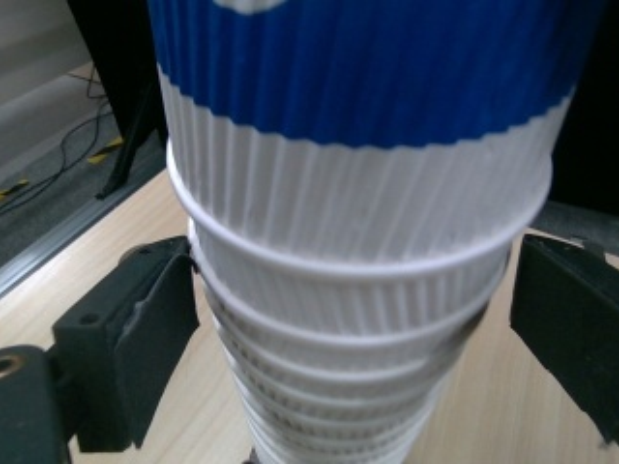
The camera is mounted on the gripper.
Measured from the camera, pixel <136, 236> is 0.461 meters away.
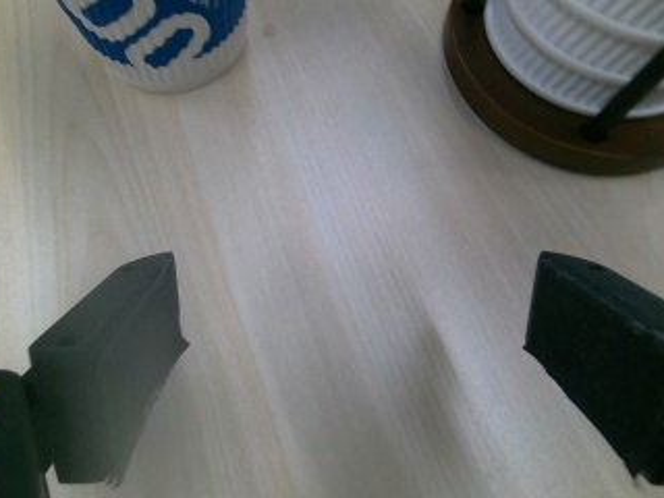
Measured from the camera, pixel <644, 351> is 0.068 meters away.
